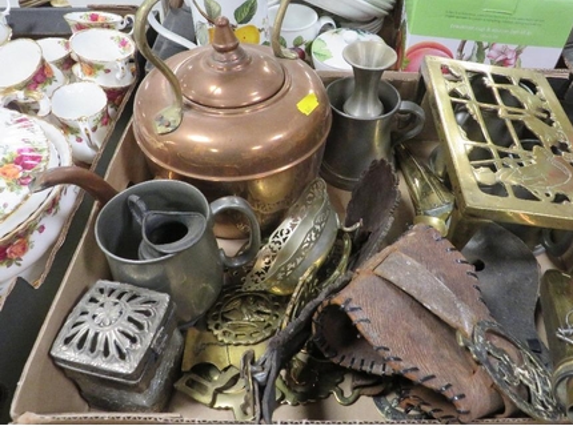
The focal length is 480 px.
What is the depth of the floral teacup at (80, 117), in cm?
70.7
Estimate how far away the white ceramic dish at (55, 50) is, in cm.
81.0
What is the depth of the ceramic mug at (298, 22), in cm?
95.3
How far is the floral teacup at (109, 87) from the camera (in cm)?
76.1
